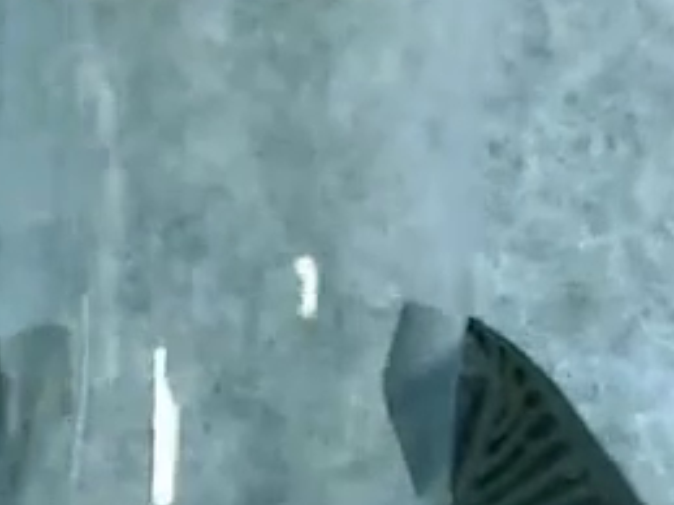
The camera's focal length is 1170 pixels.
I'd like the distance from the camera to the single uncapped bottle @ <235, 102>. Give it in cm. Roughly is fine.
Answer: 11 cm
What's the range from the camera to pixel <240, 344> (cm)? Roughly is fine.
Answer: 12 cm
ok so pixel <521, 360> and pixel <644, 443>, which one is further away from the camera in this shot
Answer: Pixel <644, 443>
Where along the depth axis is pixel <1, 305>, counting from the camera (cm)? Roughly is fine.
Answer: 12 cm
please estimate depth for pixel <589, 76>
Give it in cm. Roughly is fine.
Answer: 12 cm
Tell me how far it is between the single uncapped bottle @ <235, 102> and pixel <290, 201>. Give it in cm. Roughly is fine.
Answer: 1 cm
